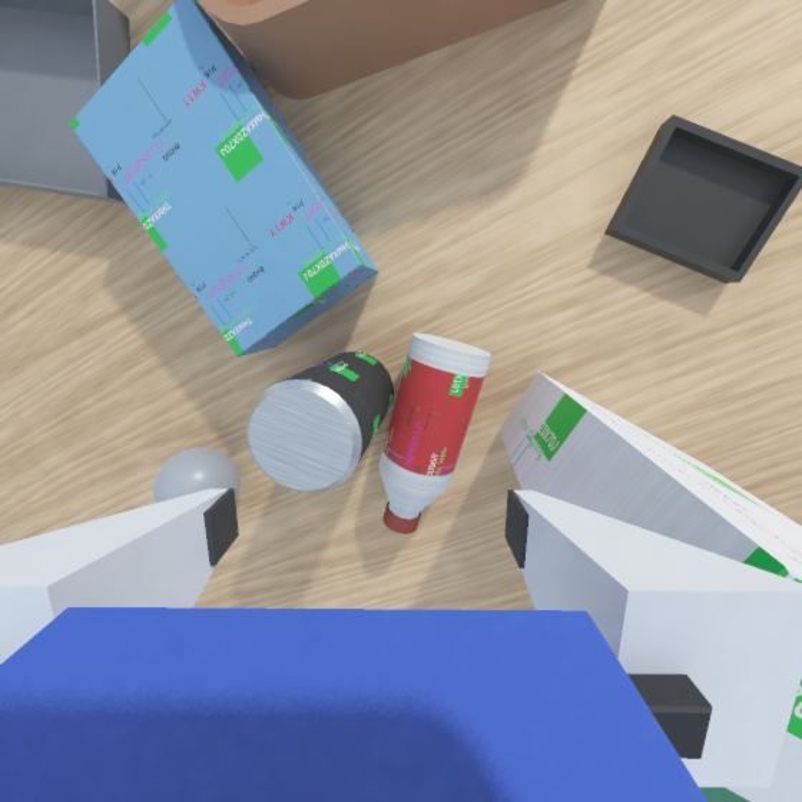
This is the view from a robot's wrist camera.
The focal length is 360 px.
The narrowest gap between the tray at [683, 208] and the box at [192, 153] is 163 mm.
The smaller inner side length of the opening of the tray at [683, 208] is 59 mm.
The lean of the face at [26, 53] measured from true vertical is 90 deg.
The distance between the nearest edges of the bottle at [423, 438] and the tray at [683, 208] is 113 mm.
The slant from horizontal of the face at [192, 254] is 0 deg.
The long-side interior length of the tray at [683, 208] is 81 mm.
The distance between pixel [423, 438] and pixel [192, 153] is 231 mm.
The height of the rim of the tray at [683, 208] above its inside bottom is 9 mm.
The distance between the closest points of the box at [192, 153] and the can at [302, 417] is 34 mm.
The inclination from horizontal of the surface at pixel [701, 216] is 0 deg.
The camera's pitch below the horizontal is 73 deg.
